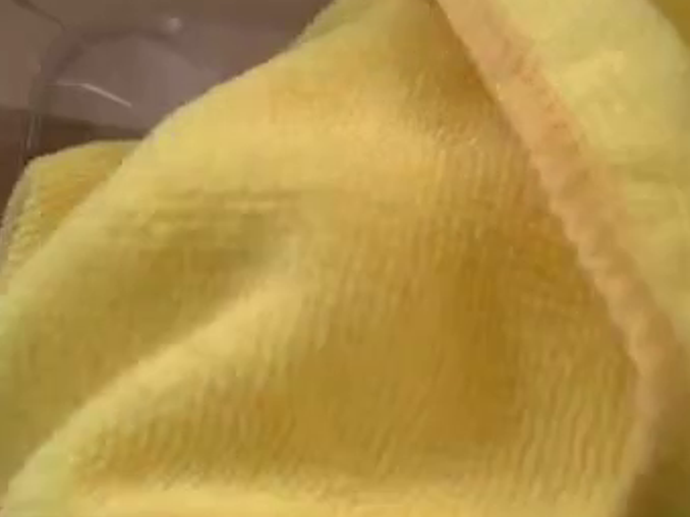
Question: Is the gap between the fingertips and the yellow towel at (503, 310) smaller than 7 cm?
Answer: Yes

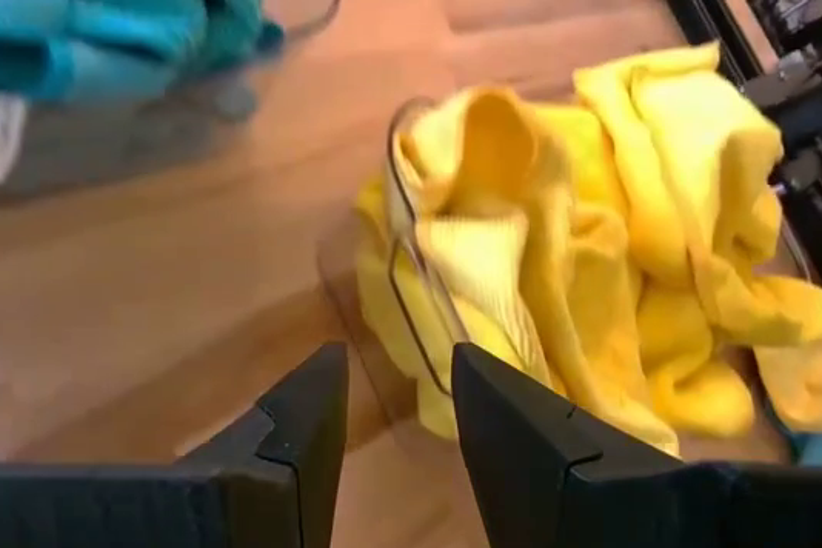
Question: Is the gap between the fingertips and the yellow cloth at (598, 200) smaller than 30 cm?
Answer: Yes

